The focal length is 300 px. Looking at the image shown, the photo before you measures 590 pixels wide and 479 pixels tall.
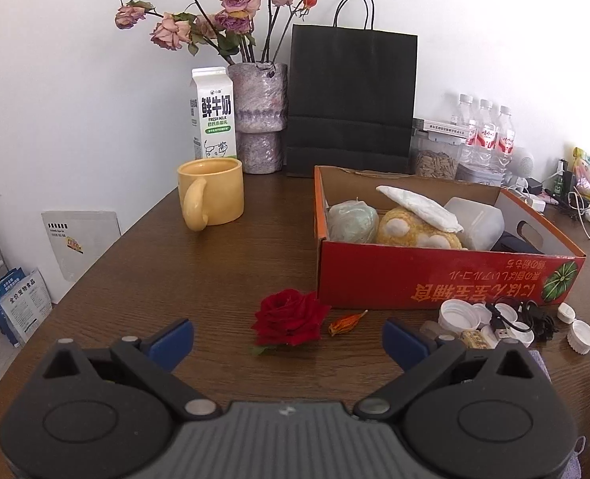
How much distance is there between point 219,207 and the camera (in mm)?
393

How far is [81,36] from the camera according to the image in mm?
542

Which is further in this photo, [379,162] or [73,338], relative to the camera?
[379,162]

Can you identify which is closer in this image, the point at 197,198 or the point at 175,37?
the point at 197,198

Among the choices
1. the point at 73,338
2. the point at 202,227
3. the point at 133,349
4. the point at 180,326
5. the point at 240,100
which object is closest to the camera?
the point at 133,349

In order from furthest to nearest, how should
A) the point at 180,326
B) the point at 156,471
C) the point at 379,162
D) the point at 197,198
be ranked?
1. the point at 379,162
2. the point at 197,198
3. the point at 180,326
4. the point at 156,471

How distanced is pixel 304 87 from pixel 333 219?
0.342 metres

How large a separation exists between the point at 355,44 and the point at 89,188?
34.06 inches

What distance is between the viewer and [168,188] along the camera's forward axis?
76.4 centimetres

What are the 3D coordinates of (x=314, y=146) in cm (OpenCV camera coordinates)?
(4.0, -18.9, 58.2)

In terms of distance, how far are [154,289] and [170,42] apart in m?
0.411

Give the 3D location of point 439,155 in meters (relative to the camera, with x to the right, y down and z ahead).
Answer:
(0.306, -0.179, 0.557)

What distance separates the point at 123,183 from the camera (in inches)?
30.30

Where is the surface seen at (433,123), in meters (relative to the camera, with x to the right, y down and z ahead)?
(0.255, -0.215, 0.477)

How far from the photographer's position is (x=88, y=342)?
0.669 ft

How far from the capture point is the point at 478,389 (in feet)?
0.183

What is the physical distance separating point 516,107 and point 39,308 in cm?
194.3

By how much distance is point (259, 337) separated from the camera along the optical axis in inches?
8.46

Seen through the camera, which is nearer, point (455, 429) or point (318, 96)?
point (455, 429)

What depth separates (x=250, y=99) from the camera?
0.530m

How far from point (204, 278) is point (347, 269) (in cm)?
15.0

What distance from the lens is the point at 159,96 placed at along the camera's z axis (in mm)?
644

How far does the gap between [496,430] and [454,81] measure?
761 mm
